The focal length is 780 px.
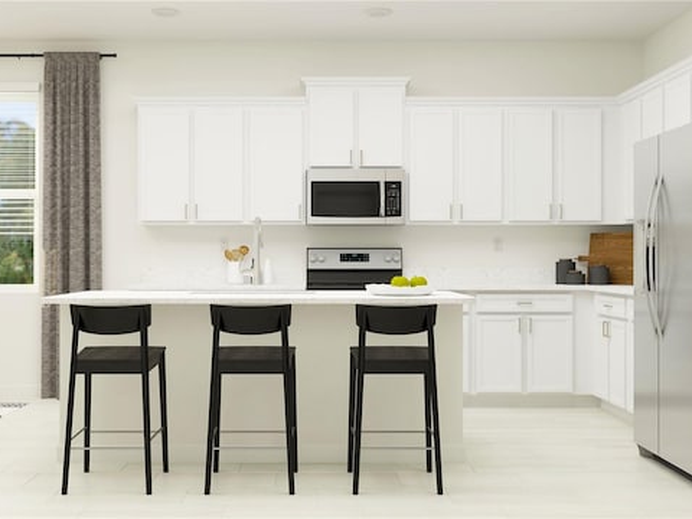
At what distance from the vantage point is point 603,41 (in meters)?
6.70

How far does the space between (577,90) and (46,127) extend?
4.47 metres

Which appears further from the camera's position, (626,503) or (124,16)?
(124,16)

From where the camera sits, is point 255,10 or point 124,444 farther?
point 255,10

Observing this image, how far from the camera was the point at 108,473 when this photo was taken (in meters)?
4.11

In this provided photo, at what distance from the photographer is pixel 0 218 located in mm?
6656

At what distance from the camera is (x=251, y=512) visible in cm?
349

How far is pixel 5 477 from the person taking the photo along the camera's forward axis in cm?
401

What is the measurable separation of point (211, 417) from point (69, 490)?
0.78 m

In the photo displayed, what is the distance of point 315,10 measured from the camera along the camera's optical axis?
5827mm

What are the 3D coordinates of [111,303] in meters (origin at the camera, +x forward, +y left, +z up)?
(3.88, 1.18, -0.22)

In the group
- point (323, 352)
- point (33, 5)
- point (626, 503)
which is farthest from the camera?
point (33, 5)

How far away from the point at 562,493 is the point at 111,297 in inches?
98.2

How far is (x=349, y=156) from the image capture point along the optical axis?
20.6 feet

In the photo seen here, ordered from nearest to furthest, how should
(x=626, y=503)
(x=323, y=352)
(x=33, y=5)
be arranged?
(x=626, y=503)
(x=323, y=352)
(x=33, y=5)

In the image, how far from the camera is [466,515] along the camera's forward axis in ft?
11.5

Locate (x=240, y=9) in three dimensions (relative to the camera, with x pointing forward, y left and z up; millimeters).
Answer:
(5769, 787, 1858)

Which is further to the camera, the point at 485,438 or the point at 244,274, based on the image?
the point at 244,274

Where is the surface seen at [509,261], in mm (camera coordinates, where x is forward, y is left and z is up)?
(6745, -1398, -18)

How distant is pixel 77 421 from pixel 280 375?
3.84 ft

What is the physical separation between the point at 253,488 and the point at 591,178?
3955 mm

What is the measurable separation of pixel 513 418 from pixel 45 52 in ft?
15.7

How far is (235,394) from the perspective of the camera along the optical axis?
14.2 feet
